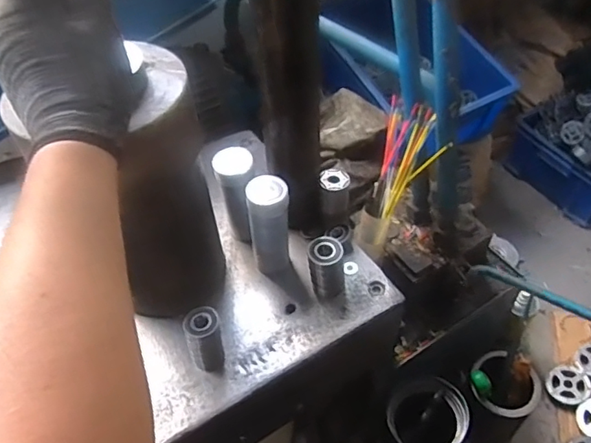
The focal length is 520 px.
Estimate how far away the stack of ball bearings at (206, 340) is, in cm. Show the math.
Opposite edges: (198, 308), (210, 373)
Real size: about 6.7 cm
Size in the image = sqrt((210 - 198)^2 + (373 - 308)^2) = 66 px
Depth = focal length * real size / size in the image = 520 * 6.7 / 66 = 52.8 cm
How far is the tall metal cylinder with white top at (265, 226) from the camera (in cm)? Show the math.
Opposite edges: (265, 174), (274, 277)
Real size: about 11.4 cm
Size in the image = sqrt((274 - 265)^2 + (277 - 174)^2) = 103 px
Depth = focal length * real size / size in the image = 520 * 11.4 / 103 = 57.6 cm
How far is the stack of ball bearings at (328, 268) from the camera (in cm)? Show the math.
Opposite edges: (323, 235), (333, 300)
Real size: about 7.4 cm
Size in the image = sqrt((333 - 323)^2 + (300 - 235)^2) = 66 px
Depth = focal length * real size / size in the image = 520 * 7.4 / 66 = 58.3 cm
